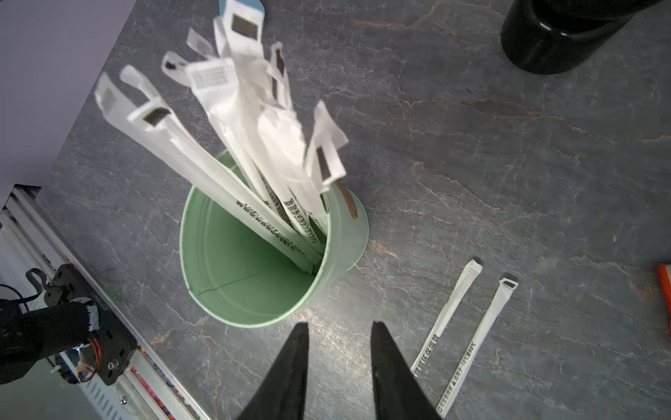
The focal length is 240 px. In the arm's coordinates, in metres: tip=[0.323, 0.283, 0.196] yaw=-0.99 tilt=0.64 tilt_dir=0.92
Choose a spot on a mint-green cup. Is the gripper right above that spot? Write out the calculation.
Mint-green cup: pixel (245, 283)
Spot straight below the gripper: (376, 274)
Gap right in the picture ≈ -0.095 m
Gap up in the picture ≈ 0.003 m
Picture right, in the arm's axes = (cos(yaw), sin(yaw)) = (cos(-0.99), sin(-0.99)) = (0.549, -0.836)
Picture up, in the arm's axes = (-sin(yaw), cos(yaw)) = (0.836, 0.549)
Move = gap right × picture right + gap up × picture up = -0.095 × (0.549, -0.836) + 0.003 × (0.836, 0.549) = (-0.050, 0.081) m
Goal = tip + move = (0.323, 0.283) + (-0.050, 0.081) = (0.273, 0.364) m
Length of the move = √((-0.050)² + 0.081²) = 0.095 m
Lined up (within 0.02 m)? 0.095 ≥ 0.02, so no
